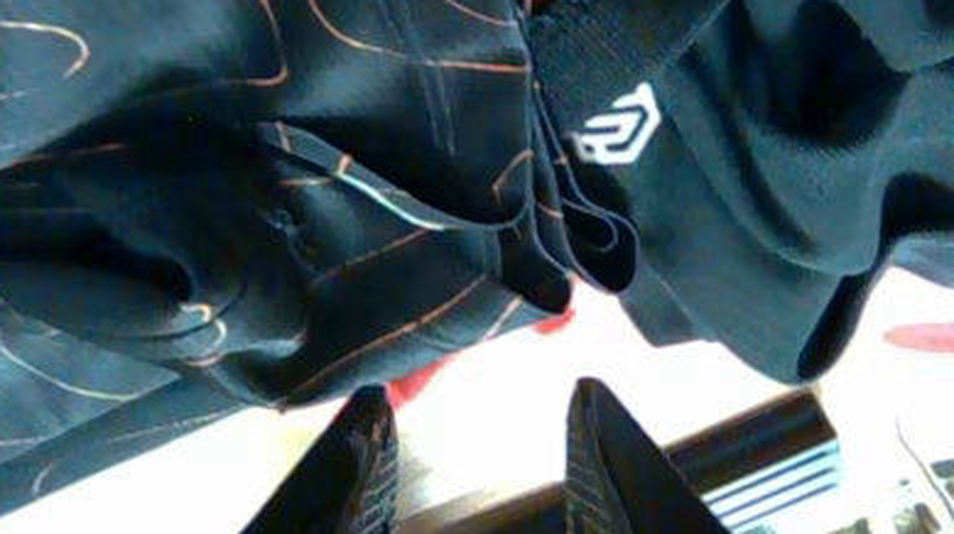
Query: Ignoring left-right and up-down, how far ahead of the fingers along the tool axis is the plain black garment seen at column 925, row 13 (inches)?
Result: 2.1 in
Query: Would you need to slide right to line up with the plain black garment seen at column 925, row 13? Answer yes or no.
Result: Yes
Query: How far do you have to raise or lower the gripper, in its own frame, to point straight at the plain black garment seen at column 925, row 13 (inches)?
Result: Up 1.5 in
